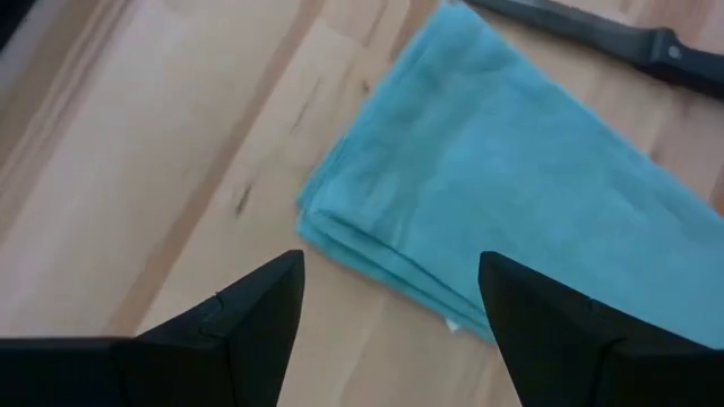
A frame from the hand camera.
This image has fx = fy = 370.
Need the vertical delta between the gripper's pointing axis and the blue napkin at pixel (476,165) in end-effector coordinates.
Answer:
17 mm up
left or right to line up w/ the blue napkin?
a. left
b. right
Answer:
b. right
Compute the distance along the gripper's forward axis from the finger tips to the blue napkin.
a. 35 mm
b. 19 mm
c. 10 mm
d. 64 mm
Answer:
d. 64 mm
